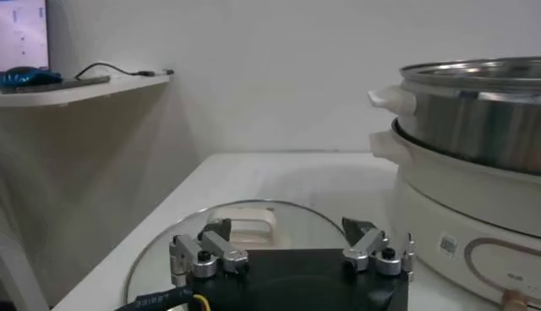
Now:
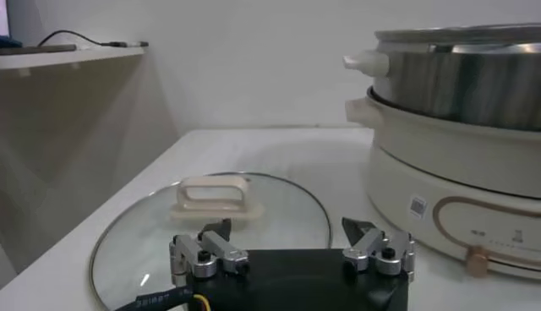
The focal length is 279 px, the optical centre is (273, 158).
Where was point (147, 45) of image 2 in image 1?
[173, 73]
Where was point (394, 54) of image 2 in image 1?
[420, 95]
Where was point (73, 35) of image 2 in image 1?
[107, 67]
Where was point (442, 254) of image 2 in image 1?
[475, 295]
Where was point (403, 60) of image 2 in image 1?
[429, 101]
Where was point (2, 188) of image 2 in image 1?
[35, 207]
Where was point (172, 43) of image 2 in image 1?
[196, 71]
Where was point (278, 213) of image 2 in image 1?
[303, 244]
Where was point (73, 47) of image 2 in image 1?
[107, 79]
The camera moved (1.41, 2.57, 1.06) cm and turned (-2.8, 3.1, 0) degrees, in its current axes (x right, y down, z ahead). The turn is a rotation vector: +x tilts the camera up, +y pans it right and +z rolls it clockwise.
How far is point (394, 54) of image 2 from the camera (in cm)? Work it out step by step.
Match in image 1: (420, 95)
Lens distortion: small
Corrected for the turn = (420, 95) rotated by (2.8, -3.1, 0) degrees = (403, 82)
Parallax in y = 82 - 54 = 28 px
Pixels from centre = 82 - 158 = -76 px
Depth = (focal length × move down - pixels from centre × move ahead) / parallax = (279 × 2.57 - (-76) × 1.06) / 28 = (717.03 - (-80.56)) / 28 = 797.59 / 28 = 28.5 cm
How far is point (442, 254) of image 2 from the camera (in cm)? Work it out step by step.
Match in image 1: (475, 295)
Lens distortion: small
Corrected for the turn = (475, 295) rotated by (2.8, -3.1, 0) degrees = (449, 274)
Parallax in y = 274 - 254 = 20 px
Pixels from centre = 274 - 158 = 116 px
Depth = (focal length × move down - pixels from centre × move ahead) / parallax = (279 × 2.57 - 116 × 1.06) / 20 = (717.03 - 122.96) / 20 = 594.07 / 20 = 29.7 cm
